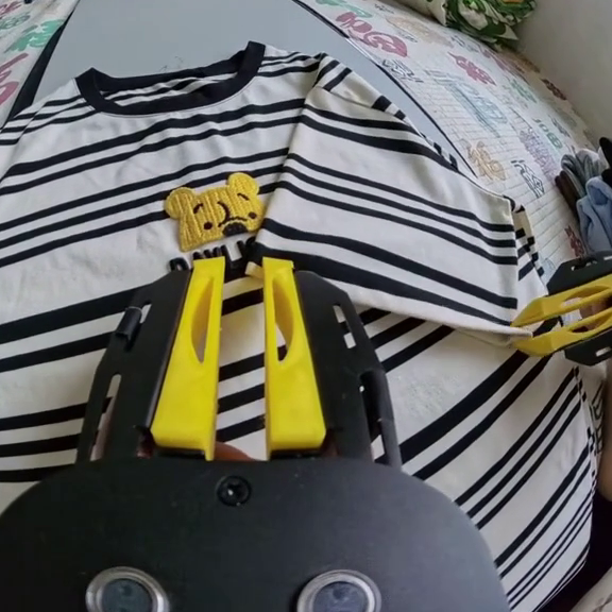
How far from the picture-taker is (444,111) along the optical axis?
15.21 inches

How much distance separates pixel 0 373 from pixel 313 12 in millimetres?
774

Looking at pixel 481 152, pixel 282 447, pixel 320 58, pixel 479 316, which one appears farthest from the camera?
pixel 481 152

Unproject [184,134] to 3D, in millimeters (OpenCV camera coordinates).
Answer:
(-107, -156, 226)

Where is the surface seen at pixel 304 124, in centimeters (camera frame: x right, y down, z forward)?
(0.5, -17.6, 26.0)

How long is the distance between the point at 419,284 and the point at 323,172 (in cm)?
12.3

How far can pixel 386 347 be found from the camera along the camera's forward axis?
209mm

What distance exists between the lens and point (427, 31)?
614 millimetres

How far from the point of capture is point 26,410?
132 millimetres

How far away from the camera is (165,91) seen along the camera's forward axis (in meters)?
0.242

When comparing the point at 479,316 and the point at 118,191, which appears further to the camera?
the point at 479,316

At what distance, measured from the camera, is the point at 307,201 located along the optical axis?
9.03 inches

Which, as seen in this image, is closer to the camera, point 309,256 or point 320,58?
point 309,256

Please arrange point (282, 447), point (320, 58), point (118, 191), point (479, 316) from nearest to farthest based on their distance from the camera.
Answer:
point (282, 447)
point (118, 191)
point (479, 316)
point (320, 58)

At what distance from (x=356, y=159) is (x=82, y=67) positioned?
0.394 metres

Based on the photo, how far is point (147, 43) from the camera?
0.280m

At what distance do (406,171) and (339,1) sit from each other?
73.6 centimetres

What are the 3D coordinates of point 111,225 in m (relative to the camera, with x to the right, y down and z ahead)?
(-0.145, -0.057, 0.185)

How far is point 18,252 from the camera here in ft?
0.514

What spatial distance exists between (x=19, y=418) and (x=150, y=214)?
17.8 centimetres

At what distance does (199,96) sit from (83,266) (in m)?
0.214

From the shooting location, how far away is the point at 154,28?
301 millimetres

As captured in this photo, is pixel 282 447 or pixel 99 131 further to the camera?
pixel 99 131
